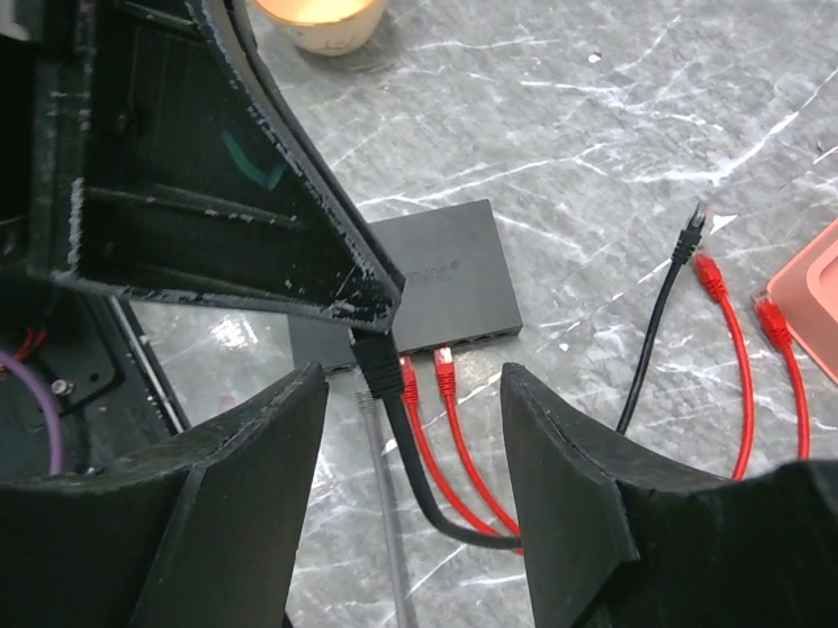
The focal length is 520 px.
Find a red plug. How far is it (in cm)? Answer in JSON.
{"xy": [443, 360], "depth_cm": 35.4}
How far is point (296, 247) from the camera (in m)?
0.136
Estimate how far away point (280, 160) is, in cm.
12.7
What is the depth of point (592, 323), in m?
0.376
